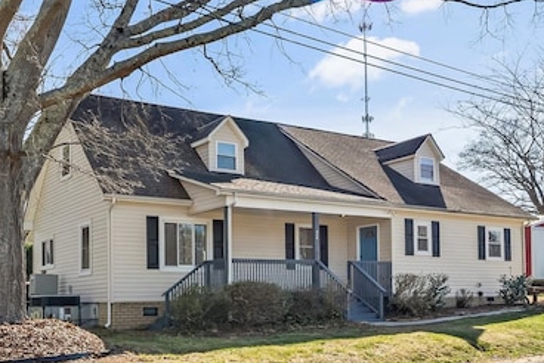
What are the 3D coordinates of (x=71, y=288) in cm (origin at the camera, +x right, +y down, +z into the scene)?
(-563, 302, 1943)

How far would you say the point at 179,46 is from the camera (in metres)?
11.6

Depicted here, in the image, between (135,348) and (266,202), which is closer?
(135,348)

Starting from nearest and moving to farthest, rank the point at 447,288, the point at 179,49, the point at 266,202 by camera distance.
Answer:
the point at 179,49, the point at 266,202, the point at 447,288

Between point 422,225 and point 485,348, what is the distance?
9.12 meters

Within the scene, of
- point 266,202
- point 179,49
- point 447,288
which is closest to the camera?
point 179,49

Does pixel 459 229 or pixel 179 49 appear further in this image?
pixel 459 229

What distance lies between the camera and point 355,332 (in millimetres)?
15150

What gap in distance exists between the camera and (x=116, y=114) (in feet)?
68.9

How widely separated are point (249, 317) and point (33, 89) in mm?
6964

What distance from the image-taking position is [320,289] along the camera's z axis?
57.5 ft

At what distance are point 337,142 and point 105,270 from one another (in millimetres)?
11435

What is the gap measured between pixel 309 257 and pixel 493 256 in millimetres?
7772

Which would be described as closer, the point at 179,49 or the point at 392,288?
the point at 179,49

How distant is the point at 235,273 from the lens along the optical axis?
17137mm

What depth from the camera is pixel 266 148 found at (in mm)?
22621

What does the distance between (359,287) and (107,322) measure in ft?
23.3

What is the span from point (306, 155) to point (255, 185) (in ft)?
16.2

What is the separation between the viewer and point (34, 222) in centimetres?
2366

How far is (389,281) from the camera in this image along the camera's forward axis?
20.6m

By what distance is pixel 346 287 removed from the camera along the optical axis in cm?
1928

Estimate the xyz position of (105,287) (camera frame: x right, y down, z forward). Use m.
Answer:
(-4.16, 2.65, 17.30)

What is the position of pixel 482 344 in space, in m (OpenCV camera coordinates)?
(4.33, 3.36, 14.20)
